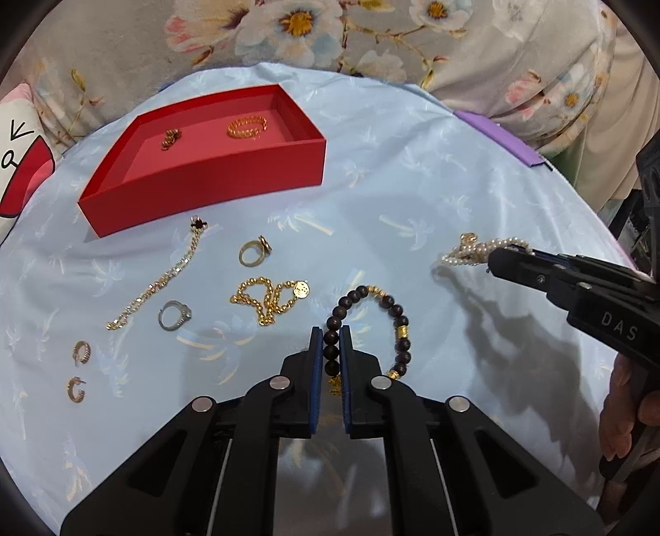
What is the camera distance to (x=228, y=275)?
6.43 inches

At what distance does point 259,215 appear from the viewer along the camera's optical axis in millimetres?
202

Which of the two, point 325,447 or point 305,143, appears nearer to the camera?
point 325,447

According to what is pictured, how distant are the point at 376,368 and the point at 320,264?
0.10 m

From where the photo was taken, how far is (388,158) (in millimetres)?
280

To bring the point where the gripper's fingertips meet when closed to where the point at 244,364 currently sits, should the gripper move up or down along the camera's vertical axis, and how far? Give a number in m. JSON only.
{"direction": "down", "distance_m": 0.019}

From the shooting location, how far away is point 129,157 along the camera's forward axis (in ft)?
0.80

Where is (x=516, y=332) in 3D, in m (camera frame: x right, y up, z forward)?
(0.142, -0.049, 0.151)

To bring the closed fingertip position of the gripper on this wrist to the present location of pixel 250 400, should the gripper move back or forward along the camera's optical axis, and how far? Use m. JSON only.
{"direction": "back", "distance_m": 0.062}

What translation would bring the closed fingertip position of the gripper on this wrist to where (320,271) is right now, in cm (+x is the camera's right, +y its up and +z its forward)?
(-0.6, 3.2, 4.2)

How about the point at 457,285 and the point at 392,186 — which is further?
the point at 392,186

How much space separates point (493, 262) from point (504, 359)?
0.07 metres

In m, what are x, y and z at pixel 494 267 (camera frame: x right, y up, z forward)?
(0.101, 0.000, 0.132)

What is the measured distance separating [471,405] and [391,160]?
10.78 inches

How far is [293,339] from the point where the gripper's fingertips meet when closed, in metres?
0.02

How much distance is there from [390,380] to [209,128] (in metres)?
0.39

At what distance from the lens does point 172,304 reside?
5.66 inches

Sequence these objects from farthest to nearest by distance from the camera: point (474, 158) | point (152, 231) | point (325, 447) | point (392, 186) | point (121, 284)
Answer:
point (474, 158) → point (392, 186) → point (152, 231) → point (121, 284) → point (325, 447)

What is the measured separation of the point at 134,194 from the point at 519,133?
0.89m

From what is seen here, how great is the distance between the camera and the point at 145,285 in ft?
0.49

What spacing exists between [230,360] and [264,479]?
3.81 inches

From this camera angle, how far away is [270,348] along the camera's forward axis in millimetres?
135

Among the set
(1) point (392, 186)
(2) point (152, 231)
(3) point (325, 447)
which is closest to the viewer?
(3) point (325, 447)

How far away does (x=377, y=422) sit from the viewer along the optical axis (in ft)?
0.21

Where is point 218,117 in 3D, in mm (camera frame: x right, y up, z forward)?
(-182, 242, 328)

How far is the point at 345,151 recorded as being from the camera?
0.28 metres
